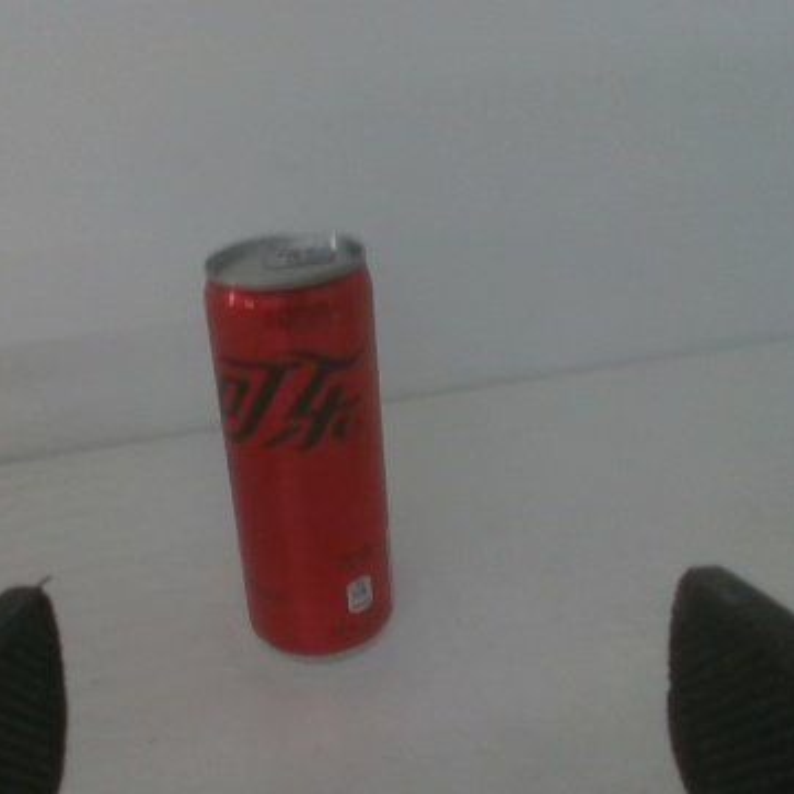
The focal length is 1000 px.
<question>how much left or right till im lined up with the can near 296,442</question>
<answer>0.5 inches to the left.</answer>
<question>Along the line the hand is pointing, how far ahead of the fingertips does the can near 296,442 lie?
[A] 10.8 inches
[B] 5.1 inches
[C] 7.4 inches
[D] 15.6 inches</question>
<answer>C</answer>
